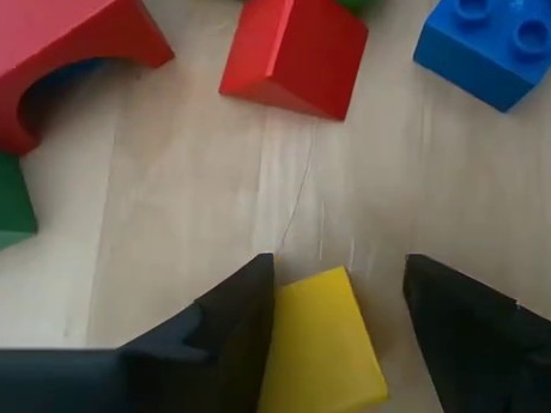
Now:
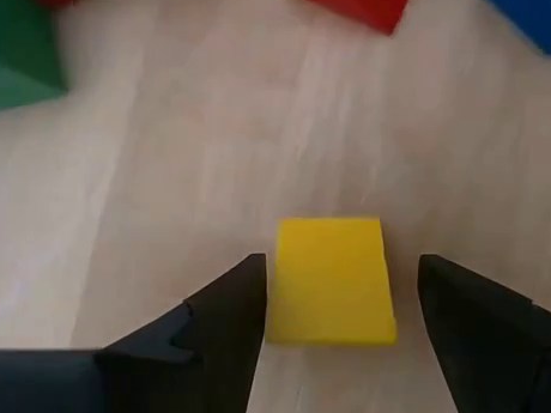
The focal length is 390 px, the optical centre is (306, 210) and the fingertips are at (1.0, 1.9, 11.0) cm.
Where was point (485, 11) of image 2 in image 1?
[434, 84]
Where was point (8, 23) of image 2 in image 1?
out of view
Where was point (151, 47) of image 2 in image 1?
[113, 173]
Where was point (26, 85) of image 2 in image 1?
out of view
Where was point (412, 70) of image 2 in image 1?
[373, 150]
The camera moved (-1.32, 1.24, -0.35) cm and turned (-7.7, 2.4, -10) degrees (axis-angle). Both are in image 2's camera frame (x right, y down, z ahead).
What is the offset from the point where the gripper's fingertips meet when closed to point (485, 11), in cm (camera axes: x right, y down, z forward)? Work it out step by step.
Match in image 1: (434, 84)
Lens distortion: small
Without the rotation = (434, 84) rotated by (7.7, -2.4, 10) degrees = (447, 50)
Disparity in y = 50 - 11 = 39 px
Pixels from centre = 50 - 210 = -160 px
Depth = (focal length × move down - pixels from centre × move ahead) / disparity = (390 × 1.24 - (-160) × (-0.35)) / 39 = (483.6 - 56) / 39 = 427.6 / 39 = 11.0 cm
Right of the camera = (x - centre x) × depth / focal length = (485 - 306) × 11.0 / 390 = 5.0 cm
Down from the camera = (y - centre y) × depth / focal length = (11 - 210) × 11.0 / 390 = -5.6 cm
Offset = (right, down, depth) - fingertips = (5.0, -5.6, 11.0) - (1.0, 1.9, 11.0) = (4.0, -7.5, 0.0) cm
Is that point where the fingertips would close? no
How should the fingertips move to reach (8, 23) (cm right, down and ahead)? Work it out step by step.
Match in image 1: out of view, so can't triangulate
Depth by eye ≈ 9.8 cm
Right of the camera = (x - centre x) × depth / focal length = (8 - 306) × 9.8 / 390 = -7.5 cm
Down from the camera = (y - centre y) × depth / focal length = (23 - 210) × 9.8 / 390 = -4.7 cm
Offset = (right, down, depth) - fingertips = (-7.5, -4.7, 9.8) - (1.0, 1.9, 11.0) = (-8.5, -6.6, -1.2) cm
Is that point where the fingertips would close? no
